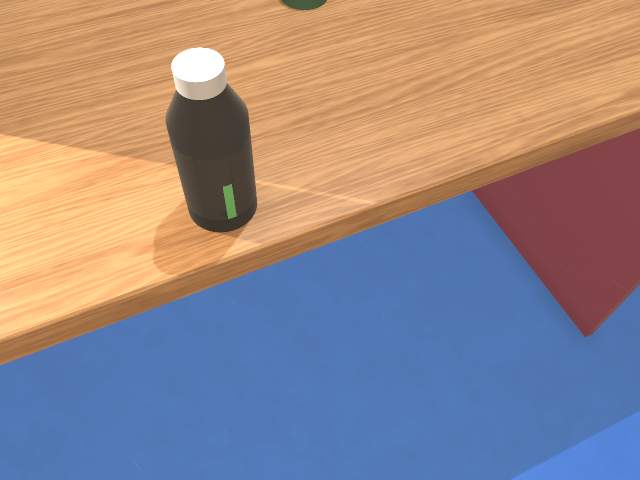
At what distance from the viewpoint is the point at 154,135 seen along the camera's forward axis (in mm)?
478

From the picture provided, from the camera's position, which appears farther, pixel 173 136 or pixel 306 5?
pixel 306 5

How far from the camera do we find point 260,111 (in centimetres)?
49.7

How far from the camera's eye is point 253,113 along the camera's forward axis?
1.626 ft

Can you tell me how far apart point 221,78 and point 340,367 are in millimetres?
834

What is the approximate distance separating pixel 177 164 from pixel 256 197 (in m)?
0.07

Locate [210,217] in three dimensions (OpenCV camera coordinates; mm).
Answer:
(-77, -16, 411)

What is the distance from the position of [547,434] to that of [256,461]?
0.51 metres

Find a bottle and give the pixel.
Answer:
(211,142)

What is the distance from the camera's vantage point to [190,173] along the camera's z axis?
0.38 metres

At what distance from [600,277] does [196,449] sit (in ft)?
2.52

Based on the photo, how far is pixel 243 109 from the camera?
1.189 feet

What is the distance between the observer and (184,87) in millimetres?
330

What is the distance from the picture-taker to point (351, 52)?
0.54 metres

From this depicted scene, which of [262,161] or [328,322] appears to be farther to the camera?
[328,322]

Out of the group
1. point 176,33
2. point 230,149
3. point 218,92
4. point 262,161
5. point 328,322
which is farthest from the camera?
point 328,322

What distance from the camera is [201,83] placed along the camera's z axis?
0.33 meters

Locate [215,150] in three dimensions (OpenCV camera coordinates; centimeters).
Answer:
(-6.3, -5.4, 35.6)
